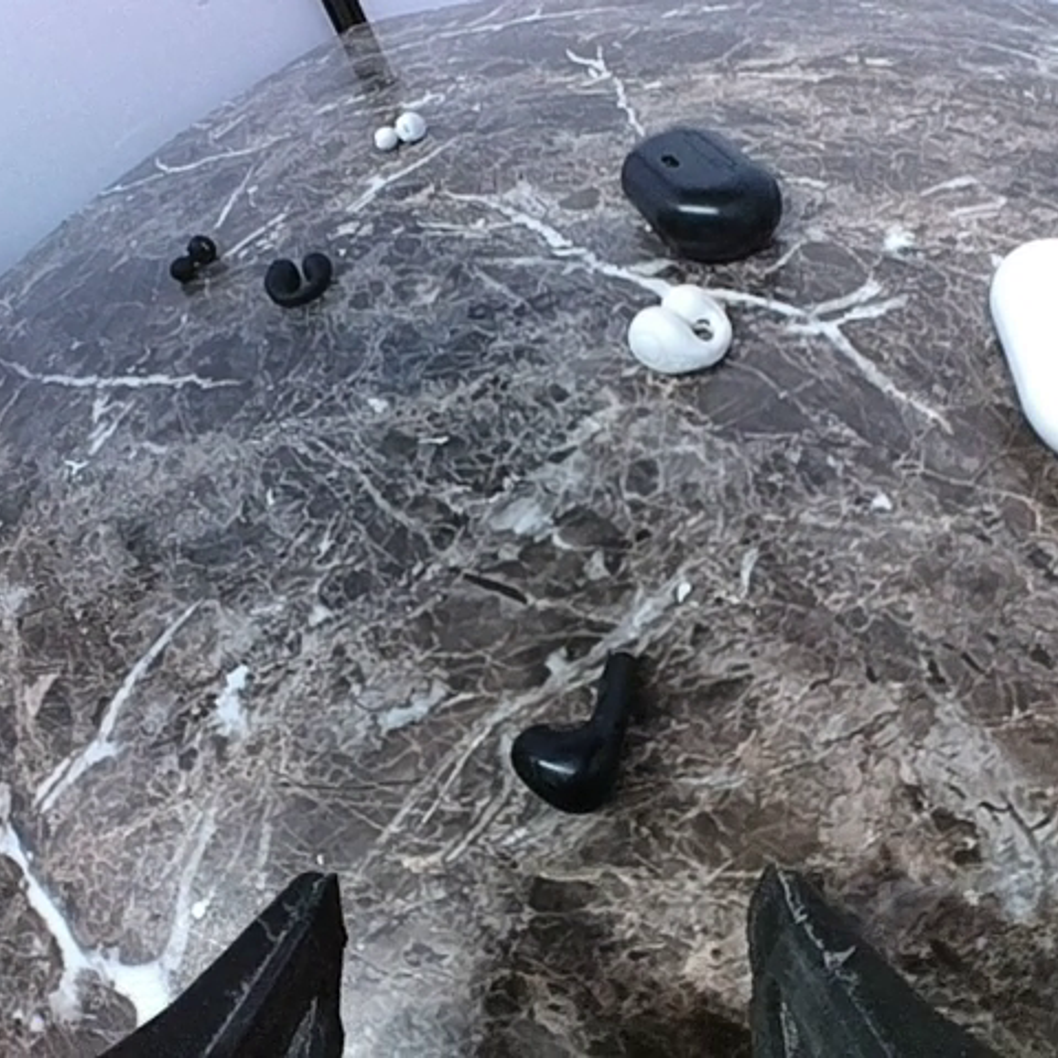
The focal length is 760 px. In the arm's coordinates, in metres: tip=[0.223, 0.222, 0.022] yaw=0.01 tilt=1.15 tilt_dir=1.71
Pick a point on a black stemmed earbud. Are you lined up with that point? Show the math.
Black stemmed earbud: pixel (578, 750)
Where the gripper would land, going straight down: (582, 935)
Error right in the image ≈ 0.003 m
Error up in the image ≈ 0.027 m
Image right, in the arm's axes = (cos(yaw), sin(yaw)) = (cos(0.01), sin(0.01)) = (1.000, 0.010)
Image up, in the arm's axes = (-sin(yaw), cos(yaw)) = (-0.010, 1.000)
Move = error right × image right + error up × image up = 0.003 × (1.000, 0.010) + 0.027 × (-0.010, 1.000) = (0.003, 0.027) m
New position = tip + move = (0.223, 0.222) + (0.003, 0.027) = (0.226, 0.249) m
Distance to move = √(0.003² + 0.027²) = 0.027 m
Lined up (within 0.02 m)? 0.027 ≥ 0.02, so no
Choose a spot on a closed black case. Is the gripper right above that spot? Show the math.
Closed black case: pixel (702, 190)
Where the gripper would land, going straight down: (582, 935)
Error right in the image ≈ 0.047 m
Error up in the image ≈ 0.178 m
Image right, in the arm's axes = (cos(yaw), sin(yaw)) = (cos(0.01), sin(0.01)) = (1.000, 0.010)
Image up, in the arm's axes = (-sin(yaw), cos(yaw)) = (-0.010, 1.000)
Move = error right × image right + error up × image up = 0.047 × (1.000, 0.010) + 0.178 × (-0.010, 1.000) = (0.045, 0.178) m
New position = tip + move = (0.223, 0.222) + (0.045, 0.178) = (0.268, 0.400) m
Distance to move = √(0.045² + 0.178²) = 0.184 m
Lined up (within 0.02 m)? 0.184 ≥ 0.02, so no
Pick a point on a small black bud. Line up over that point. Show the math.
Small black bud: pixel (192, 256)
Where the gripper would land, going straight down: (582, 935)
Error right in the image ≈ -0.185 m
Error up in the image ≈ 0.295 m
Image right, in the arm's axes = (cos(yaw), sin(yaw)) = (cos(0.01), sin(0.01)) = (1.000, 0.010)
Image up, in the arm's axes = (-sin(yaw), cos(yaw)) = (-0.010, 1.000)
Move = error right × image right + error up × image up = -0.185 × (1.000, 0.010) + 0.295 × (-0.010, 1.000) = (-0.188, 0.293) m
New position = tip + move = (0.223, 0.222) + (-0.188, 0.293) = (0.035, 0.515) m
Distance to move = √((-0.188)² + 0.293²) = 0.348 m
Lined up before moving (within 0.02 m)? 0.348 ≥ 0.02, so no
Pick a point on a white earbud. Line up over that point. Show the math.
White earbud: pixel (682, 329)
Where the gripper would land, going straight down: (582, 935)
Error right in the image ≈ 0.032 m
Error up in the image ≈ 0.128 m
Image right, in the arm's axes = (cos(yaw), sin(yaw)) = (cos(0.01), sin(0.01)) = (1.000, 0.010)
Image up, in the arm's axes = (-sin(yaw), cos(yaw)) = (-0.010, 1.000)
Move = error right × image right + error up × image up = 0.032 × (1.000, 0.010) + 0.128 × (-0.010, 1.000) = (0.031, 0.128) m
New position = tip + move = (0.223, 0.222) + (0.031, 0.128) = (0.254, 0.350) m
Distance to move = √(0.031² + 0.128²) = 0.132 m
Lined up before moving (within 0.02 m)? 0.132 ≥ 0.02, so no
